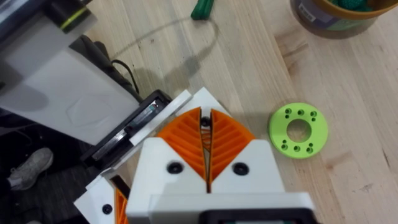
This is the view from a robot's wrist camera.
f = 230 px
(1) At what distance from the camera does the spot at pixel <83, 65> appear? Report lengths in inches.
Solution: 6.4 in, roughly.
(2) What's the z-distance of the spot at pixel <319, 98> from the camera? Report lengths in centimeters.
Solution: Around 37.8 cm.
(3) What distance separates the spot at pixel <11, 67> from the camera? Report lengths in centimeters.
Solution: Maybe 13.7 cm.
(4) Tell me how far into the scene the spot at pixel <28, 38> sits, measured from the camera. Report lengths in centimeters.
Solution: Approximately 13.3 cm.
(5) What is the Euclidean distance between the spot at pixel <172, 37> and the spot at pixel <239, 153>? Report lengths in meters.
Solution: ~0.322 m
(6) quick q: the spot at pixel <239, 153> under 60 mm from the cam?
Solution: No
